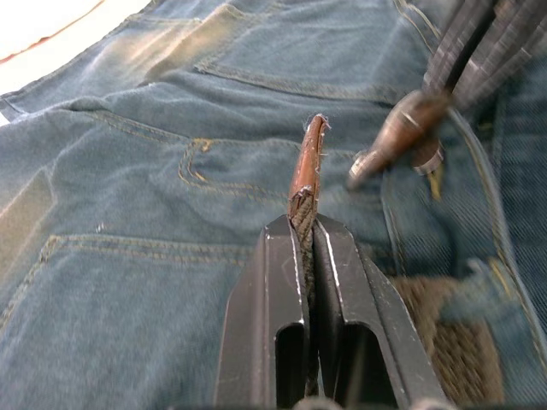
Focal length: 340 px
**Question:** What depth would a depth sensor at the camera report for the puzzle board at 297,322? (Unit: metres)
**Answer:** I can't spot any puzzle board.

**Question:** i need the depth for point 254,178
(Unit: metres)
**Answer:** 0.186 m

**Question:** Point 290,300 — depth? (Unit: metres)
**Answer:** 0.063 m

